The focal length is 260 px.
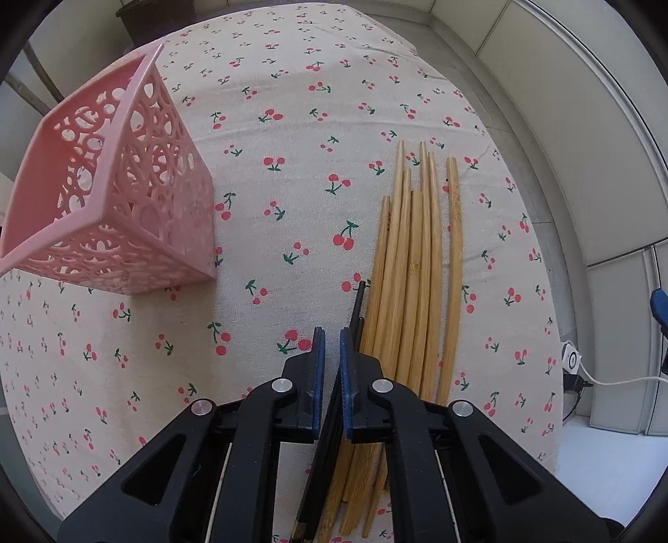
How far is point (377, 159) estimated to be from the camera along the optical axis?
160 mm

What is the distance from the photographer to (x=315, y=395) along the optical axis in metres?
0.07

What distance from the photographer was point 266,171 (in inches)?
5.87

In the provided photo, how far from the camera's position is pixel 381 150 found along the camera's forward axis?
0.530 ft

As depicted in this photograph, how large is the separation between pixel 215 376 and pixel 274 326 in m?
0.04

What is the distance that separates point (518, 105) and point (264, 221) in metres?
0.78

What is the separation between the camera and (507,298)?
150 millimetres

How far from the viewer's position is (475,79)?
0.60 meters

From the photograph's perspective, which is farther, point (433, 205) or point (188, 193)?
point (433, 205)

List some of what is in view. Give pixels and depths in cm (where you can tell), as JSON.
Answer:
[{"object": "cherry-print tablecloth", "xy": [292, 125], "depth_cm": 15.7}, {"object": "pink perforated basket", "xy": [113, 184]}]

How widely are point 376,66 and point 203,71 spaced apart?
159 millimetres

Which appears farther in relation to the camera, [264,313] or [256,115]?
[256,115]

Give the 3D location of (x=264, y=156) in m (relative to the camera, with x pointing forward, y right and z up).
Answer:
(0.151, -0.045, 0.075)

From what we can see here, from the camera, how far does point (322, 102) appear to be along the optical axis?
0.533 feet

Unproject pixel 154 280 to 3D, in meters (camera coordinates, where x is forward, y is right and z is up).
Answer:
(0.106, -0.090, -0.004)

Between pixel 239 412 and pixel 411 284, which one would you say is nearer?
pixel 239 412

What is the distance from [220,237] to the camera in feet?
0.46

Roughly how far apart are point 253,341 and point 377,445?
0.295 feet
